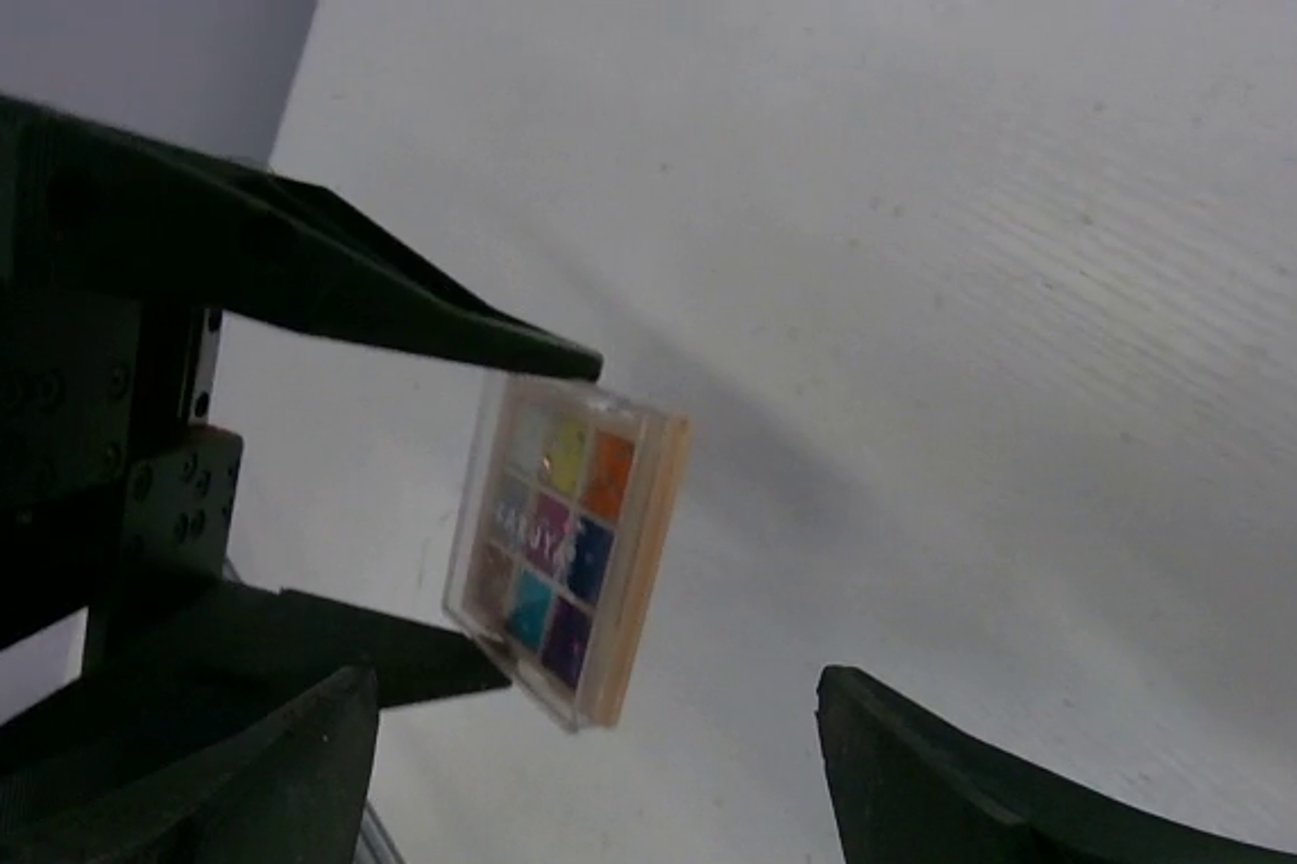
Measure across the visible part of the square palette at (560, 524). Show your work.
Real size ≈ 7.1 cm
Opposite edges: (520, 684), (594, 389)
Apparent size = √((594 − 520)² + (684 − 389)²) = 304 px
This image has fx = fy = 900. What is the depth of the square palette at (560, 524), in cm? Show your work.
Distance from the camera = focal length × real size ÷ apparent size = 900 × 7.1 ÷ 304 = 21.0 cm
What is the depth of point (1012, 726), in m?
0.236
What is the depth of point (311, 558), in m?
0.476
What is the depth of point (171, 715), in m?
0.166
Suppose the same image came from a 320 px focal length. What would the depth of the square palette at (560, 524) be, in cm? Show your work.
Distance from the camera = focal length × real size ÷ apparent size = 320 × 7.1 ÷ 304 = 7.5 cm
